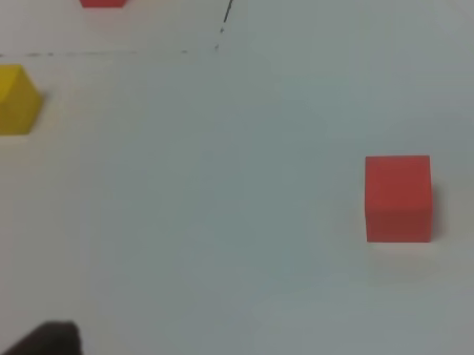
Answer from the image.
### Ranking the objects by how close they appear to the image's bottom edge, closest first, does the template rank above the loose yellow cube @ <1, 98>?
no

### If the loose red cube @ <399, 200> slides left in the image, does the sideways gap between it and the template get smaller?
yes

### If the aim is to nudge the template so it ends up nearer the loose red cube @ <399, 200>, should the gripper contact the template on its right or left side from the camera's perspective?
left

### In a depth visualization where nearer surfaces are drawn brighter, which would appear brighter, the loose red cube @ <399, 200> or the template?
the loose red cube

